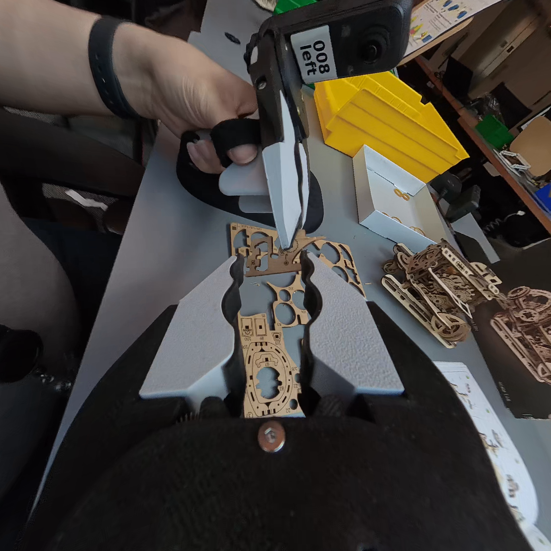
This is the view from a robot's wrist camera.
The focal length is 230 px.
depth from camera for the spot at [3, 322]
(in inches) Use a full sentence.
The distance between the lens and the spot at [3, 322] is 6.0 in.
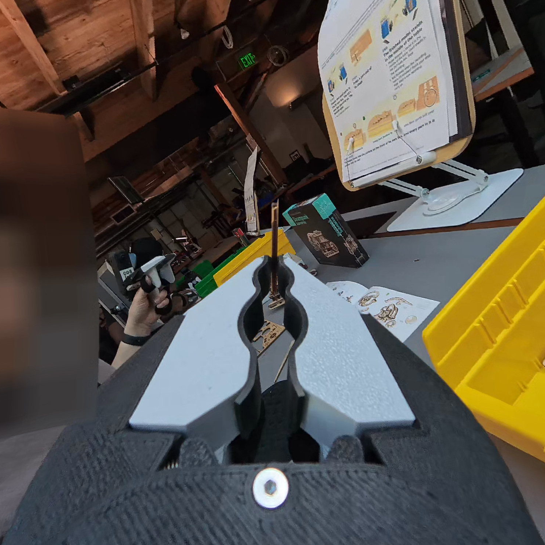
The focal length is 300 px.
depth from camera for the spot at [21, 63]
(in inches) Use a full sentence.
The distance between the lens and the spot at [21, 63] is 126.7 in.
